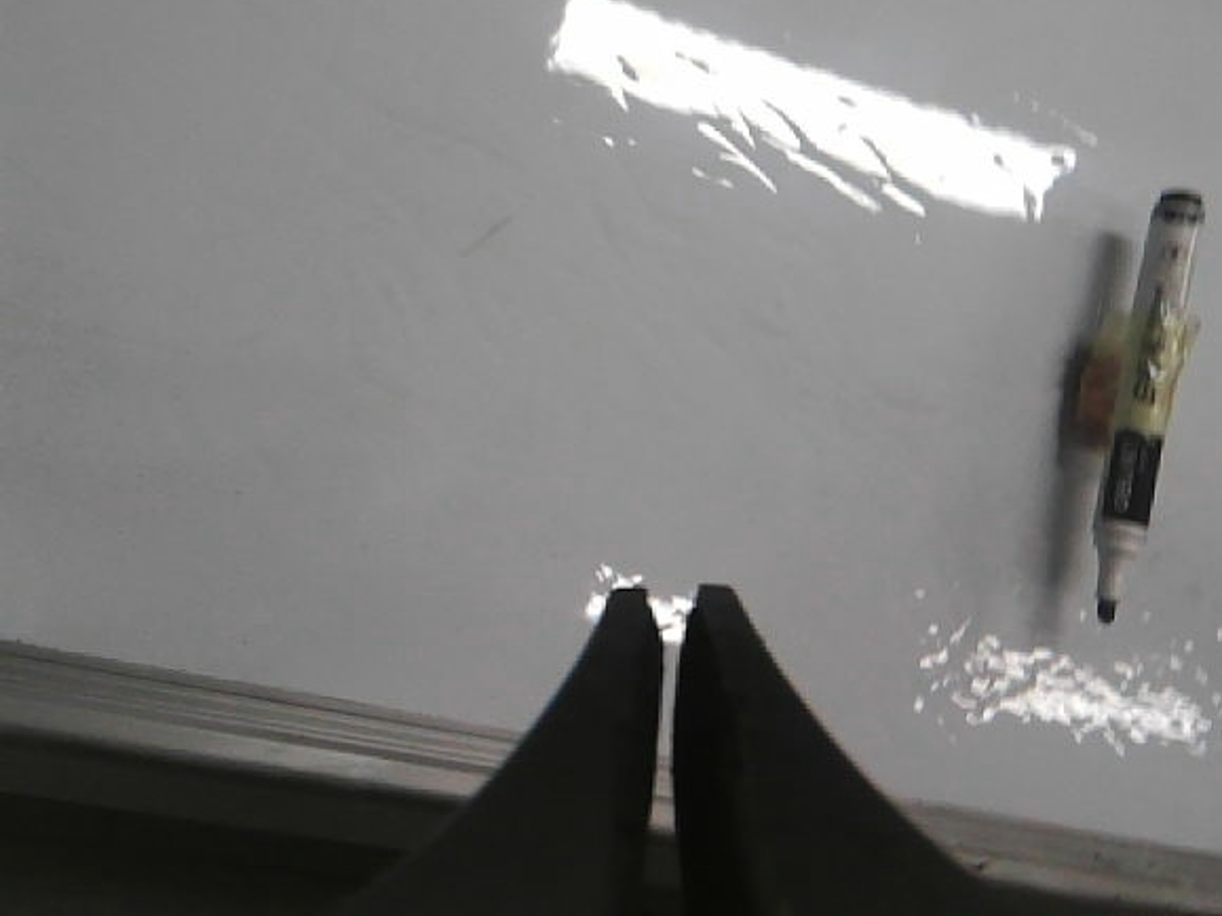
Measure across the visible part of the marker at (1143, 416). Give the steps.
Real span ~ 12.8 cm
Opposite edges: (1102, 621), (1188, 193)
Apparent span = sqrt((1188 - 1102)**2 + (621 - 193)**2) = 437 px
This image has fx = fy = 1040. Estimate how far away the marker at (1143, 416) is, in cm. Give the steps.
Depth = focal length * real span / apparent span = 1040 * 12.8 / 437 = 30.5 cm
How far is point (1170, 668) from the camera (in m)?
0.32
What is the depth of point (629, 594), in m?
0.11
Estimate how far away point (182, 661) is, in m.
0.24
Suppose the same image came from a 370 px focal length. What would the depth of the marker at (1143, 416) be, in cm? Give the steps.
Depth = focal length * real span / apparent span = 370 * 12.8 / 437 = 10.8 cm
